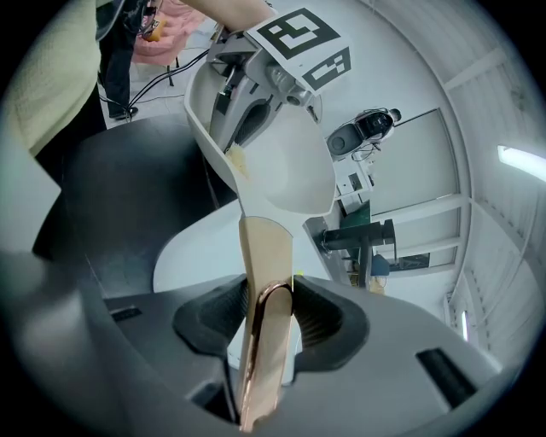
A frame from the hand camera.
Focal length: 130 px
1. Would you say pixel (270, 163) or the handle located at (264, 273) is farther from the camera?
My answer is pixel (270, 163).
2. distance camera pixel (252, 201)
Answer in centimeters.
Maybe 11.7 centimeters.
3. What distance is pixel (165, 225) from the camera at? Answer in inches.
About 5.2 inches.
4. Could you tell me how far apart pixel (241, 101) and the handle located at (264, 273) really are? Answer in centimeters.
I get 16.5 centimeters.
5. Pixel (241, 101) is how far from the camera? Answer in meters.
Close to 0.105 meters.
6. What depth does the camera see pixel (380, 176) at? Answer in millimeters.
2069 millimeters or so.
